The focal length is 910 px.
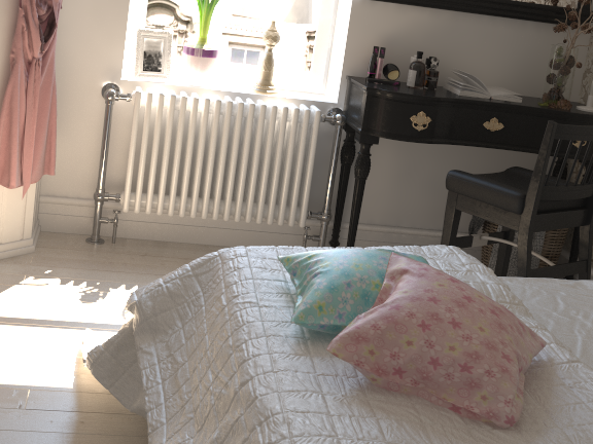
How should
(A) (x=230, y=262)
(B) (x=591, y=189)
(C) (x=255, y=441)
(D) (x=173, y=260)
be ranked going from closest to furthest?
(C) (x=255, y=441) < (A) (x=230, y=262) < (B) (x=591, y=189) < (D) (x=173, y=260)

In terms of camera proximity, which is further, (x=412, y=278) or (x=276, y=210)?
(x=276, y=210)

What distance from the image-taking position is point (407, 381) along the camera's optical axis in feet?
5.60

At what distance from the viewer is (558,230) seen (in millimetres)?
4131

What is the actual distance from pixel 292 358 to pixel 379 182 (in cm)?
241

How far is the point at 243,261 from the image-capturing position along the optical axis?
7.58ft

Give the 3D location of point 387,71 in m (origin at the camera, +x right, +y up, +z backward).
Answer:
(0.39, 0.65, -3.90)

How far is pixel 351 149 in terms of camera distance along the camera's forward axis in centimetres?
399

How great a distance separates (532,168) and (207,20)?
5.42ft

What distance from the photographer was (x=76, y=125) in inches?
150

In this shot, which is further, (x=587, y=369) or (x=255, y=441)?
(x=587, y=369)

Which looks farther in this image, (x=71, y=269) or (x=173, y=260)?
(x=173, y=260)

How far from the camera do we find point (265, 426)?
1567mm

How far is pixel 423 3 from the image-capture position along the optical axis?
390 cm

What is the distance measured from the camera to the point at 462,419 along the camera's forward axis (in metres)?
1.66

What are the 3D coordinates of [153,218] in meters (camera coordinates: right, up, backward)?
(-0.63, 0.02, -3.99)

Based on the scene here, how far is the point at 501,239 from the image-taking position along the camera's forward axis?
3.54 meters

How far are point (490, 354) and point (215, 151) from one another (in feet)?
8.01

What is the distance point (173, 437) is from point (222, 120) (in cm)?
211

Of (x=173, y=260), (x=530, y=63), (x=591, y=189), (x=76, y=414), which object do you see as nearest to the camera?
(x=76, y=414)

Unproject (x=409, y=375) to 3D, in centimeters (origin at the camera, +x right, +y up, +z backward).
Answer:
(20, -28, -171)

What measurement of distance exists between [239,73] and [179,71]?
0.27 m

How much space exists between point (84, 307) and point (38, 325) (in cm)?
22
